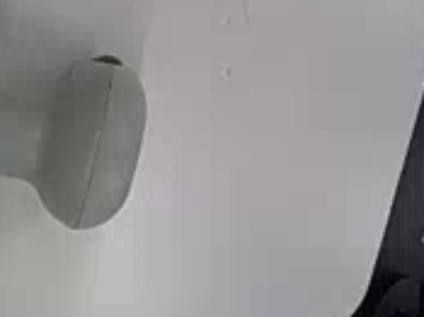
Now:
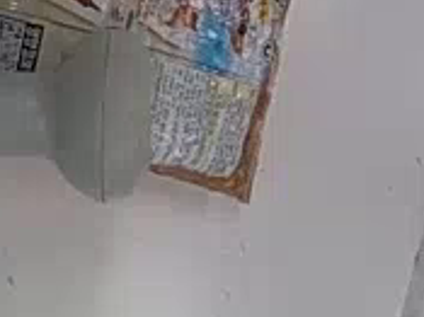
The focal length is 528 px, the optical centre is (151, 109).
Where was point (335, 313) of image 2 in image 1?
[349, 111]
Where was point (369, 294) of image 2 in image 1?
[385, 92]
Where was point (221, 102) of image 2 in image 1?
out of view
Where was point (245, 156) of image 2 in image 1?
out of view
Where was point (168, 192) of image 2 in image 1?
out of view
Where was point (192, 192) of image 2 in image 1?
out of view
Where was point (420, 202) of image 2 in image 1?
out of view
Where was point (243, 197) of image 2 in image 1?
out of view
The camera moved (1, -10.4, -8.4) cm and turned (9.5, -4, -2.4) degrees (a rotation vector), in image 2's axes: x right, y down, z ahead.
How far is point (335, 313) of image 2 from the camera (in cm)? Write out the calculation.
Match in image 1: (349, 111)
Lens distortion: small
With the camera's turn undone = (349, 111) rotated by (-9.5, 4, 2.4) degrees = (394, 210)
Parallax in y = 210 - 313 = -103 px
Pixels from centre = 210 - 109 = 101 px
Depth = (focal length * move down - pixels from centre * move ahead) / parallax = (528 * (-10.4) - 101 * (-8.4)) / (-103) = (-5491.2 - (-848.4)) / (-103) = -4642.8 / (-103) = 45.1 cm
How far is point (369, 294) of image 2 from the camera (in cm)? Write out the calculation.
Match in image 1: (385, 92)
Lens distortion: small
With the camera's turn undone = (385, 92) rotated by (-9.5, 4, 2.4) degrees = (432, 192)
Parallax in y = 192 - 294 = -102 px
Pixels from centre = 192 - 109 = 83 px
Depth = (focal length * move down - pixels from centre * move ahead) / parallax = (528 * (-10.4) - 83 * (-8.4)) / (-102) = (-5491.2 - (-697.2)) / (-102) = -4794 / (-102) = 47.0 cm
